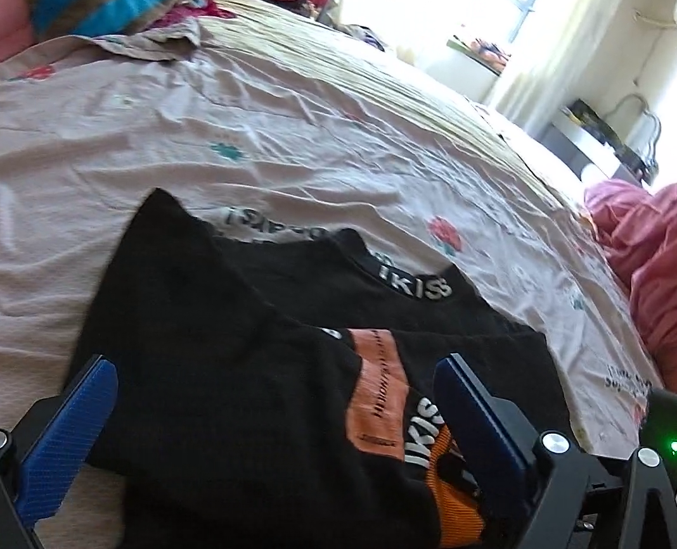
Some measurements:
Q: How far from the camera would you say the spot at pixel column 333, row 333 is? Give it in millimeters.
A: 266 mm.
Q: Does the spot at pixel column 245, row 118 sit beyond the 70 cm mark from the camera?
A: Nope.
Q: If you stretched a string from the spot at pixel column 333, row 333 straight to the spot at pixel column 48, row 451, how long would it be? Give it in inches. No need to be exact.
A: 8 in.
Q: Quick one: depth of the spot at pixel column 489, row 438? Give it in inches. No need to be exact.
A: 3 in.
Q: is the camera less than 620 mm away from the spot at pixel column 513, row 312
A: Yep.
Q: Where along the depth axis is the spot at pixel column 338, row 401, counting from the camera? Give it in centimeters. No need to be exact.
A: 21 cm.
